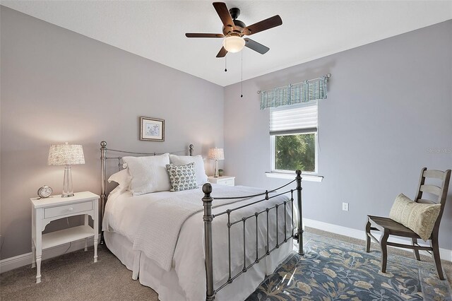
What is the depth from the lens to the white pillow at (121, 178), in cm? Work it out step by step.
Edge pixels: (108, 181), (128, 171)
Real size parallel to the image plane: about 29.1 cm
Size in pixels = sqrt((128 - 108)^2 + (181 - 171)^2) = 22 px
Focal length: about 210 px
Depth = focal length * real size / size in pixels = 210 * 29.1 / 22 = 277.8 cm
